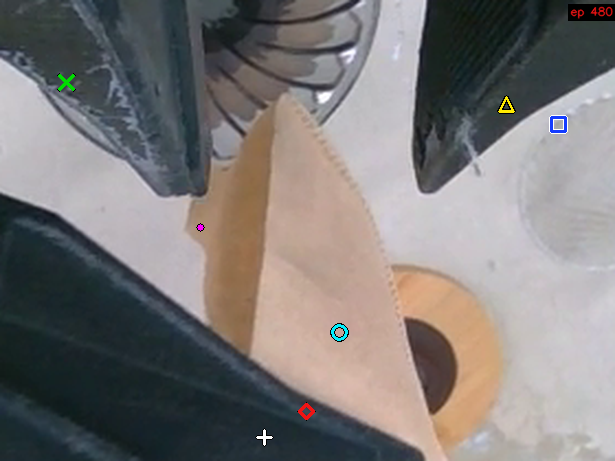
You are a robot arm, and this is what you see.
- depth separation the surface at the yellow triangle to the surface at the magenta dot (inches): 2.2
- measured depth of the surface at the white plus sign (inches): 4.9
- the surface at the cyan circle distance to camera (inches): 6.1
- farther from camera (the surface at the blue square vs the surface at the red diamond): surface at the blue square
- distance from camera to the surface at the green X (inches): 3.9
